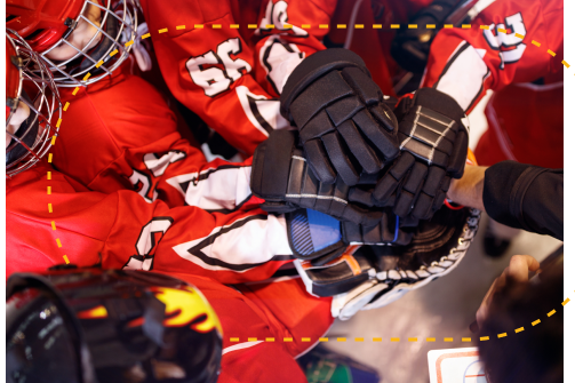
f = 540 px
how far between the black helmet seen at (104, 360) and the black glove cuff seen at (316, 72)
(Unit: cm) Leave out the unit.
51.0
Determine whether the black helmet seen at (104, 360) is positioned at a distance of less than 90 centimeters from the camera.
Yes
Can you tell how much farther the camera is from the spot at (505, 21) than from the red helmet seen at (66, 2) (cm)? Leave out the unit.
23.7
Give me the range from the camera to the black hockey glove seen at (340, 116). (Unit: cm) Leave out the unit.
81.7
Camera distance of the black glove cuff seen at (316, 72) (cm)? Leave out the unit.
84.8
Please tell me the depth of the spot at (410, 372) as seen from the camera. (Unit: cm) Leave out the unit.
99.2
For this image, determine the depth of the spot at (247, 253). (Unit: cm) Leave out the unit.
96.0
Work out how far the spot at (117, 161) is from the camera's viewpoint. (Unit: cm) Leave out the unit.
99.3
